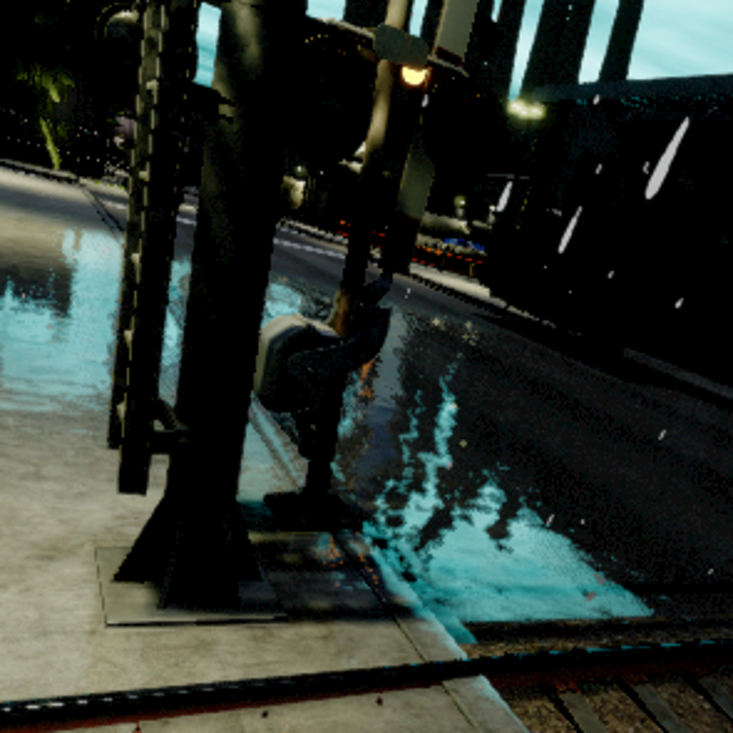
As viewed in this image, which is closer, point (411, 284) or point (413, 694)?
point (413, 694)

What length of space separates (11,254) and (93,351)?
8.22m

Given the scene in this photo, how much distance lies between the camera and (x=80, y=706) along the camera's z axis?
157 inches

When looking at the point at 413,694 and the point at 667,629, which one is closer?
the point at 413,694

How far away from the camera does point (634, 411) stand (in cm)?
1835

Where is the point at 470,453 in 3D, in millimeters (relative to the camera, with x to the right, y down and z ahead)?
(1574, 1311, 11561)

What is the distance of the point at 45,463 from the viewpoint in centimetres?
750

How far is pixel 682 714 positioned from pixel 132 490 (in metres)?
3.93

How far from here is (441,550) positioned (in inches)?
303

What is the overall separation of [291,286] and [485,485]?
18.5 m

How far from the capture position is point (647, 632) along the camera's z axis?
21.1 feet

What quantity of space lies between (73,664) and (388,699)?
172 cm

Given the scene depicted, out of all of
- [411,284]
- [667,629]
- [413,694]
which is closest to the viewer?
[413,694]

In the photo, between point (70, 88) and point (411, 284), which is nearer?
point (411, 284)

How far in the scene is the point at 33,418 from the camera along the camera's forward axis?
8.65 metres

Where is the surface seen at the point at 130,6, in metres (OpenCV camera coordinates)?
(-1.25, -1.98, 5.38)

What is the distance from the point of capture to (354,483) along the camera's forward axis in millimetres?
9264

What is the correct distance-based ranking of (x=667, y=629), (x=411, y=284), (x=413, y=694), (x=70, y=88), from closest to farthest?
(x=413, y=694), (x=667, y=629), (x=411, y=284), (x=70, y=88)

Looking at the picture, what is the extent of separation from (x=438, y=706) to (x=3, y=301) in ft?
37.6

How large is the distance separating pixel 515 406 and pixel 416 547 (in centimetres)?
861

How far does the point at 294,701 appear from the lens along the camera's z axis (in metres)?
4.42

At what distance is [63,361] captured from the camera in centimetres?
1110

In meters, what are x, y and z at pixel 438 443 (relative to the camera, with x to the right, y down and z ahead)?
(1.12, 1.18, 11.76)
